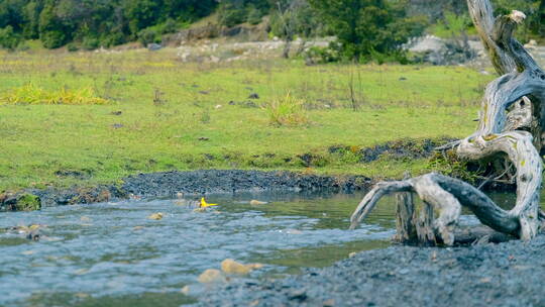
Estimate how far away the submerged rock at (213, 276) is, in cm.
963.3
